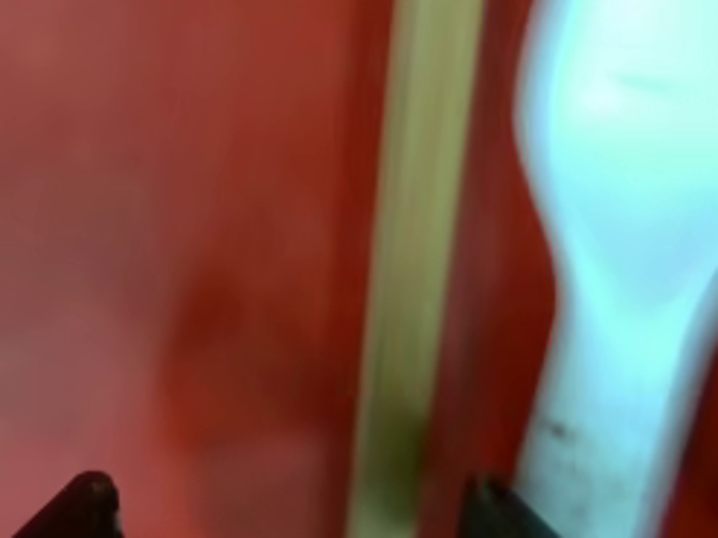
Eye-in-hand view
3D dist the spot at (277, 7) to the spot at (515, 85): 24 millimetres.
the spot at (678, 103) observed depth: 86 millimetres.
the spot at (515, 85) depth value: 88 millimetres.
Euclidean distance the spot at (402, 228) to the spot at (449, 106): 13 millimetres.
